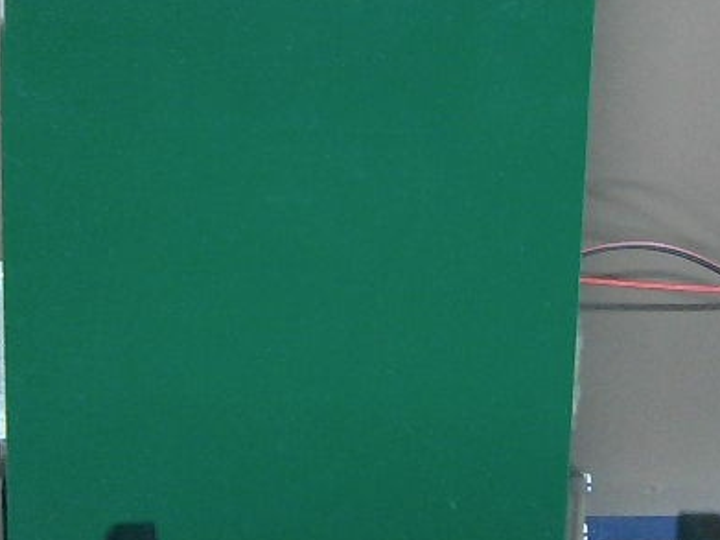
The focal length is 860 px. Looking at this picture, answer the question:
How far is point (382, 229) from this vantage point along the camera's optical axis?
21.9cm

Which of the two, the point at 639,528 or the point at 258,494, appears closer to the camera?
the point at 258,494

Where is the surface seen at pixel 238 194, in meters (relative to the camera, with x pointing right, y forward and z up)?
(-0.031, 0.216, 0.019)

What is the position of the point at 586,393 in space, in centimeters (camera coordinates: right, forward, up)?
(8.0, 30.7, -4.4)

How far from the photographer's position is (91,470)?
0.226 metres

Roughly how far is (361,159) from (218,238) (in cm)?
4.2

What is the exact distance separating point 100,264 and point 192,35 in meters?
0.062

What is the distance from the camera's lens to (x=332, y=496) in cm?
23.1

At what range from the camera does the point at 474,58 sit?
213 mm

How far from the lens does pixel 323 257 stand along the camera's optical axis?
220 millimetres

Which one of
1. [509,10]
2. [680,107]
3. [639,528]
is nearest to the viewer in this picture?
[509,10]

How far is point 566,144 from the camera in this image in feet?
0.710

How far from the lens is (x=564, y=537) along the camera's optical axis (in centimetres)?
23.5

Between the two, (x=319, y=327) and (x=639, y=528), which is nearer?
(x=319, y=327)

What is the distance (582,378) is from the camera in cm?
30.6

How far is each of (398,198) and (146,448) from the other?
93 millimetres

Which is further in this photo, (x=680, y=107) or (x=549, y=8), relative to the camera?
(x=680, y=107)

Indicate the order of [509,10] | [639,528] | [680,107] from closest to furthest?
[509,10] → [680,107] → [639,528]

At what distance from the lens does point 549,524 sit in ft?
0.768

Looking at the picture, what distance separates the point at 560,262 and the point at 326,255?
60 mm

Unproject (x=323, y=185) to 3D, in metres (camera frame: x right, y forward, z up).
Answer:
(-0.009, 0.216, 0.022)

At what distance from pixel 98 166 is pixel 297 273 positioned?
0.057 m

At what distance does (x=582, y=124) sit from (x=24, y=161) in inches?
5.51
